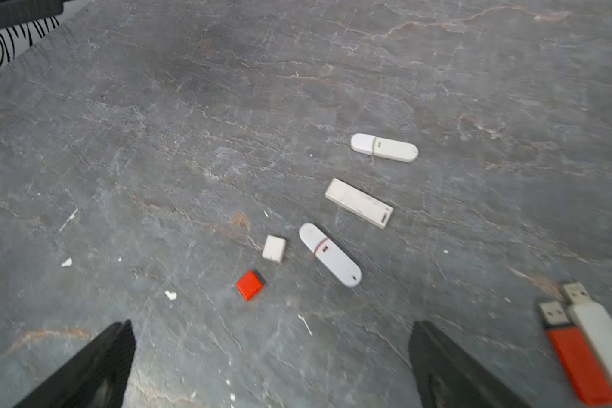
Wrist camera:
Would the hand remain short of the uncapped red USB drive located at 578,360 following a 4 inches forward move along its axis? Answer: No
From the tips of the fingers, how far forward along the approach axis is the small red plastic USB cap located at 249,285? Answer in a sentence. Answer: The small red plastic USB cap located at 249,285 lies ahead of the gripper tips, along the gripper axis, by 4.3 inches.
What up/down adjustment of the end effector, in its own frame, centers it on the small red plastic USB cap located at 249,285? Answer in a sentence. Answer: The gripper's vertical error to the small red plastic USB cap located at 249,285, expressed in its own frame, is 3.8 inches down.
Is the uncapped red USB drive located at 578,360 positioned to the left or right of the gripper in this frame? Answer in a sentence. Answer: To bring the tool in line with the uncapped red USB drive located at 578,360, nudge it right.
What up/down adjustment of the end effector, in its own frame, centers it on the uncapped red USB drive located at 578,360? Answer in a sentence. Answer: The TCP, moving up or down in the gripper's own frame to center on the uncapped red USB drive located at 578,360, needs to go 3.6 inches down.
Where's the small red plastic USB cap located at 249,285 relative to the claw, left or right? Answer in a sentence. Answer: In the photo, the small red plastic USB cap located at 249,285 is found to the left of the gripper.
